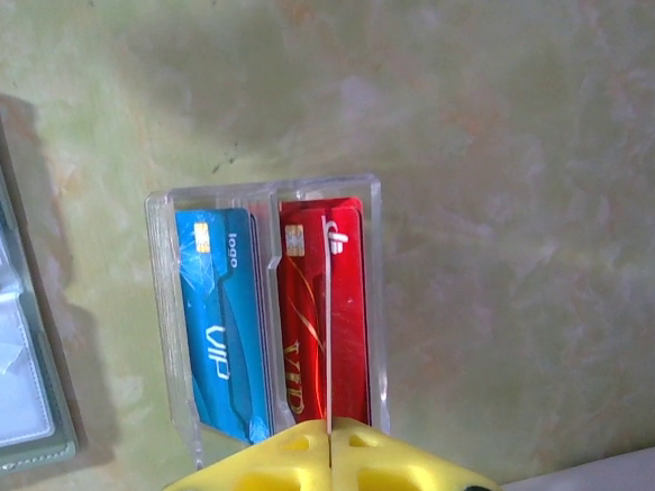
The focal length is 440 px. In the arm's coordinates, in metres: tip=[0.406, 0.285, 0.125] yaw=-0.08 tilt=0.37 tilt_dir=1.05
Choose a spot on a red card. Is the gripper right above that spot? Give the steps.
Red card: pixel (346, 303)
Spot straight below the gripper: (298, 354)
Error right in the picture: about 0.015 m
Error up in the picture: about 0.020 m
Picture right, in the arm's axes = (cos(yaw), sin(yaw)) = (cos(-0.08), sin(-0.08)) = (0.997, -0.080)
Picture up, in the arm's axes = (-sin(yaw), cos(yaw)) = (0.080, 0.997)
Move = error right * picture right + error up * picture up = 0.015 * (0.997, -0.080) + 0.020 * (0.080, 0.997) = (0.017, 0.019) m
Target = tip + move = (0.406, 0.285) + (0.017, 0.019) = (0.423, 0.304) m
Length of the move = sqrt(0.017^2 + 0.019^2) = 0.025 m
Lined up (within 0.02 m)? 0.025 >= 0.02, so no
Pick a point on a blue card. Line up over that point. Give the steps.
Blue card: pixel (217, 326)
Spot straight below the gripper: (298, 354)
Error right in the picture: about -0.029 m
Error up in the picture: about 0.011 m
Picture right, in the arm's axes = (cos(yaw), sin(yaw)) = (cos(-0.08), sin(-0.08)) = (0.997, -0.080)
Picture up, in the arm's axes = (-sin(yaw), cos(yaw)) = (0.080, 0.997)
Move = error right * picture right + error up * picture up = -0.029 * (0.997, -0.080) + 0.011 * (0.080, 0.997) = (-0.028, 0.013) m
Target = tip + move = (0.406, 0.285) + (-0.028, 0.013) = (0.378, 0.298) m
Length of the move = sqrt((-0.028)^2 + 0.013^2) = 0.031 m
Already lined up (within 0.02 m)? 0.031 >= 0.02, so no
